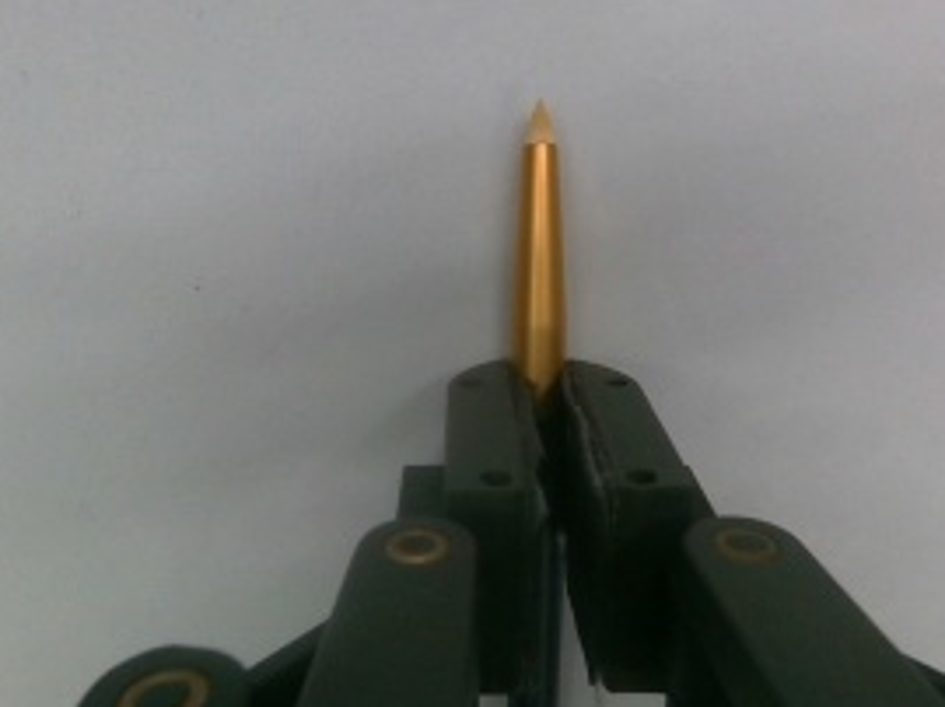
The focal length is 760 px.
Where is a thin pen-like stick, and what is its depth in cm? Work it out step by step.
Pixel: (540, 236)
Opposite edges: (540, 103), (540, 397)
Size in pixels = 397 - 103 = 294 px
Real size ≈ 3.8 cm
Distance = focal length * real size / size in pixels = 760 * 3.8 / 294 = 9.8 cm
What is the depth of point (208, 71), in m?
0.094
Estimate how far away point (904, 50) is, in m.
0.101
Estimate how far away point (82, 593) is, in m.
0.104
